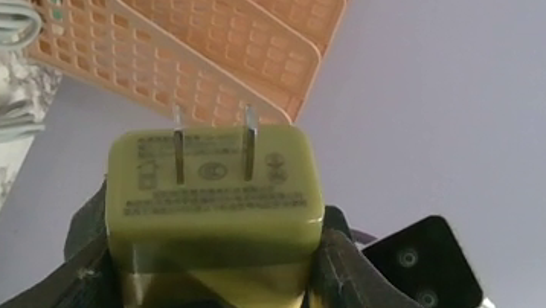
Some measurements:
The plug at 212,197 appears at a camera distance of 0.122 metres.
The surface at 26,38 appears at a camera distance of 0.578 metres.
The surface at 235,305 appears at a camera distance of 0.139 metres.
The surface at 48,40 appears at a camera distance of 0.608 metres.
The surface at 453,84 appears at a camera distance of 0.818 metres.
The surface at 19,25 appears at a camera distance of 0.540 metres.
